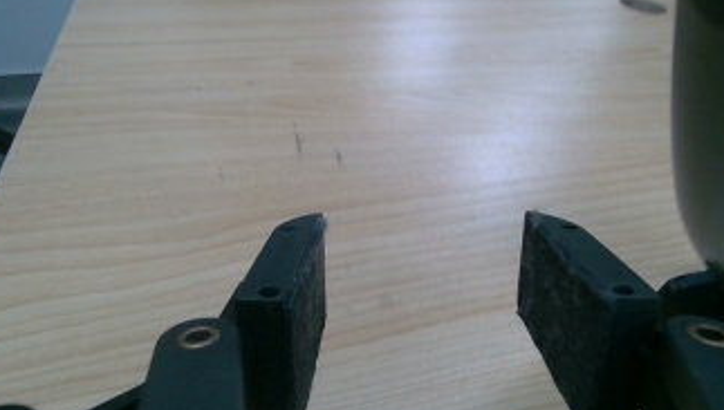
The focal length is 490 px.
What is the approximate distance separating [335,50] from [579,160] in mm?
198

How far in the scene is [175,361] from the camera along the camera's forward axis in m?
0.063

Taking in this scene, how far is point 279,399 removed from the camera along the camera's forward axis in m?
0.076

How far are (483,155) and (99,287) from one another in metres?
0.208

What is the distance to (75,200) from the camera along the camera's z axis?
0.237 meters

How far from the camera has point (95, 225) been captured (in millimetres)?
226

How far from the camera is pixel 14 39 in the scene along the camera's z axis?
1.282 meters

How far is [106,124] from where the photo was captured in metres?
0.286

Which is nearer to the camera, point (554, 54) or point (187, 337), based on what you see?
point (187, 337)

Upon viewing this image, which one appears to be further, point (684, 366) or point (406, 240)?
point (406, 240)

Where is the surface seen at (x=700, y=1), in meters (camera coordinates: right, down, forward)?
(0.064, -0.039, 0.091)

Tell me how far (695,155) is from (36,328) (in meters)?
0.224

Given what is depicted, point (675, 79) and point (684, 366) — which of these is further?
point (675, 79)

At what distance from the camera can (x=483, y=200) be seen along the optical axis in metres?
0.256

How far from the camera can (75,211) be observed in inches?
9.12

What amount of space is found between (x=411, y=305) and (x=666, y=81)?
317 millimetres

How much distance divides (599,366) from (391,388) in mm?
113

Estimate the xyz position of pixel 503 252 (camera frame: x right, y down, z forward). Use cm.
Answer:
(6.7, 2.2, 22.8)

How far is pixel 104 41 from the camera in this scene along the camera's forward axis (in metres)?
0.364

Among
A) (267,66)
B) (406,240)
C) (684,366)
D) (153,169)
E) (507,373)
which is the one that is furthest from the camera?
(267,66)

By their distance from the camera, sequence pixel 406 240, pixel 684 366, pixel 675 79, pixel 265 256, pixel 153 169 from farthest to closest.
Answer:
pixel 153 169 → pixel 406 240 → pixel 675 79 → pixel 265 256 → pixel 684 366

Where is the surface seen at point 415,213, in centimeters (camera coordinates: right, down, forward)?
(2.7, 0.5, 24.5)

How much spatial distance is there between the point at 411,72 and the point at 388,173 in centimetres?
12.4
